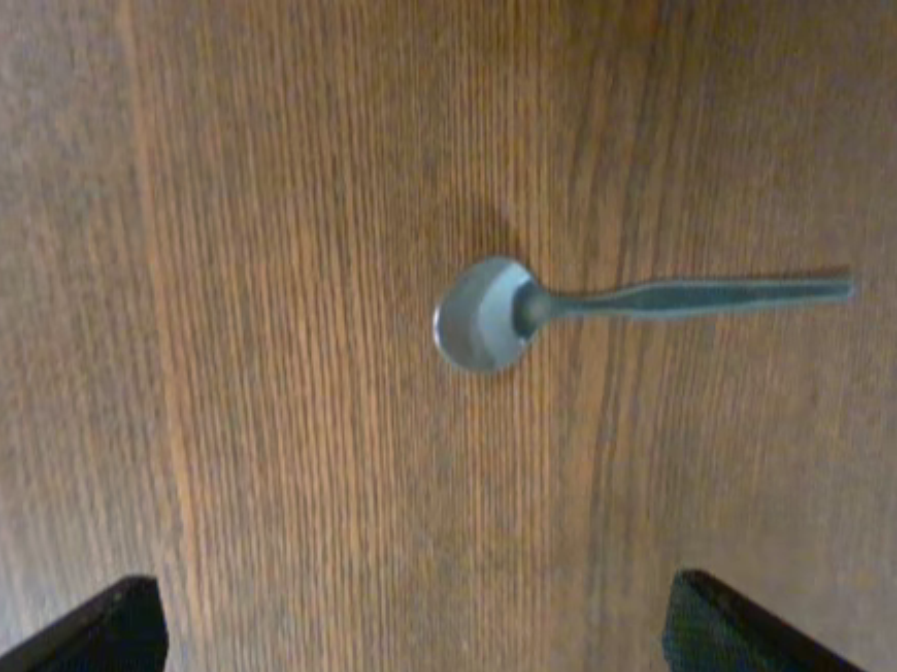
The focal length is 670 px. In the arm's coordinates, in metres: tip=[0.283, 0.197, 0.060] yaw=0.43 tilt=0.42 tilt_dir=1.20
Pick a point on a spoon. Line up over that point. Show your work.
Spoon: at (493, 310)
Spot straight below the gripper: (325, 462)
Gap right in the picture ≈ 0.043 m
Gap up in the picture ≈ 0.036 m
Picture right, in the arm's axes = (cos(yaw), sin(yaw)) = (cos(0.43), sin(0.43)) = (0.909, 0.417)
Picture up, in the arm's axes = (-sin(yaw), cos(yaw)) = (-0.417, 0.909)
Move = gap right × picture right + gap up × picture up = 0.043 × (0.909, 0.417) + 0.036 × (-0.417, 0.909) = (0.024, 0.051) m
Goal = tip + move = (0.283, 0.197) + (0.024, 0.051) = (0.307, 0.248) m
Distance to move = √(0.024² + 0.051²) = 0.056 m
Lined up before moving (within 0.02 m)? 0.056 ≥ 0.02, so no
